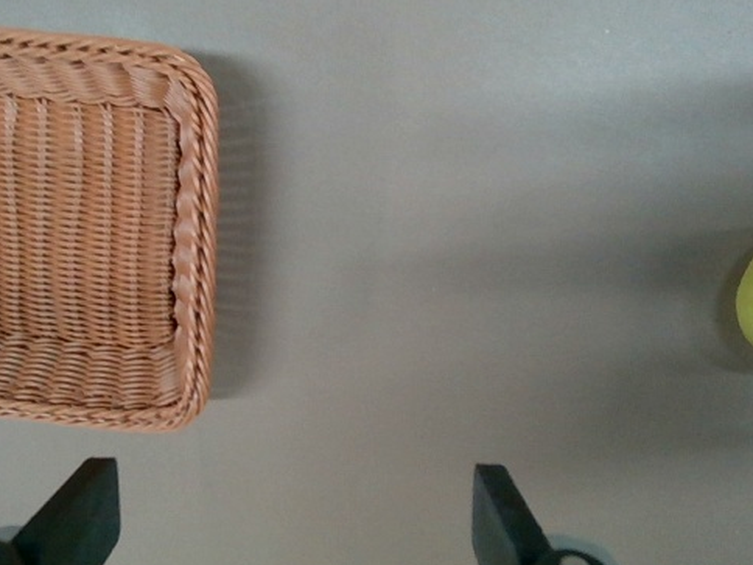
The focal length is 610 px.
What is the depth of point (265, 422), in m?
0.467
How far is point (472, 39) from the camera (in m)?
0.398
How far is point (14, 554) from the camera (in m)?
0.108
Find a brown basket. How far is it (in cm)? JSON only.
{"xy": [24, 175], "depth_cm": 41.7}
